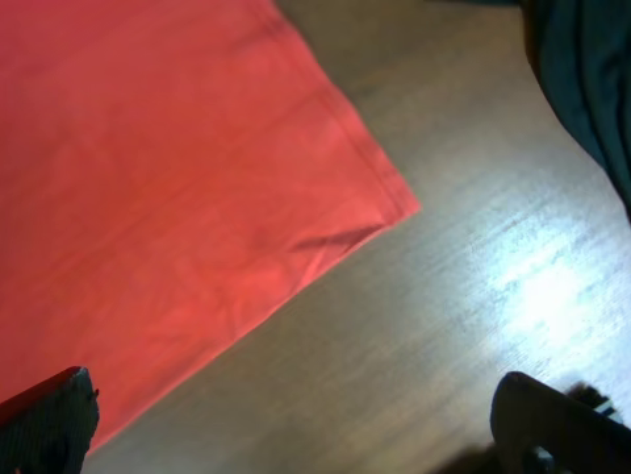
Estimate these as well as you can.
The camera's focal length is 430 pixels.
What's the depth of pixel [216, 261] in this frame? I'd say 329 millimetres.
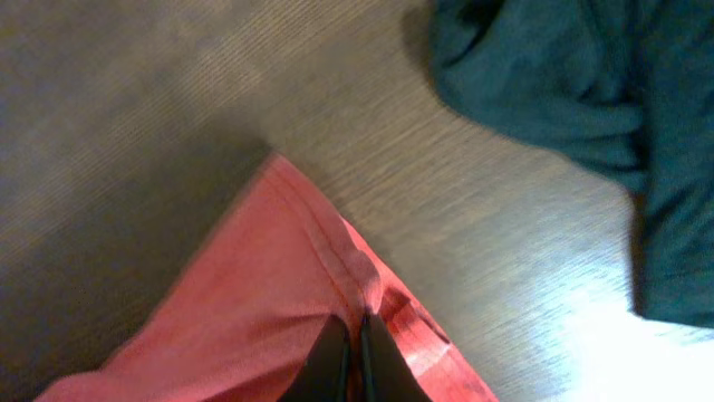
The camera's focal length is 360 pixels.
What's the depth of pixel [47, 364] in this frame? I'd say 255 millimetres.
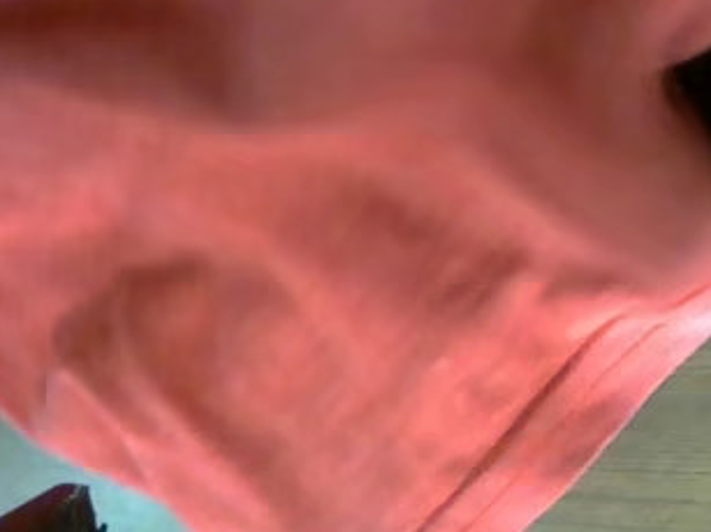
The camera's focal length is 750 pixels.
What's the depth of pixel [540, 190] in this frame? I'd say 127 millimetres.
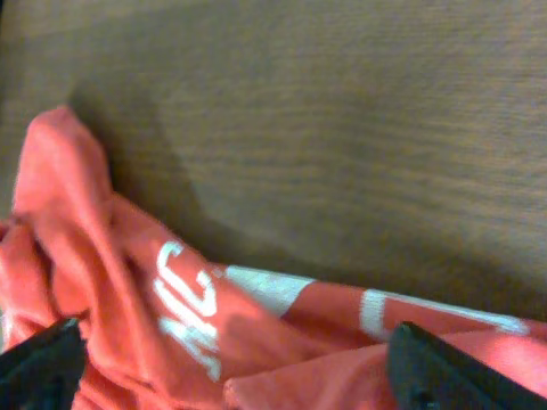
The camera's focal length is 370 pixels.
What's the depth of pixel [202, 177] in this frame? I'd say 204 millimetres.
